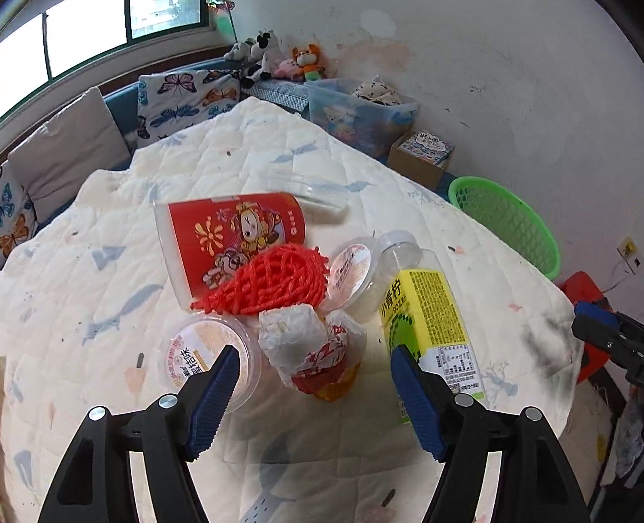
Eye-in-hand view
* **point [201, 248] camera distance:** 164mm.
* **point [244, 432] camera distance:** 145mm.
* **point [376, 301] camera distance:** 206mm.
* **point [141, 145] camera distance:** 1021mm.
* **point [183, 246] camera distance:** 156mm.
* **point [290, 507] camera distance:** 113mm.
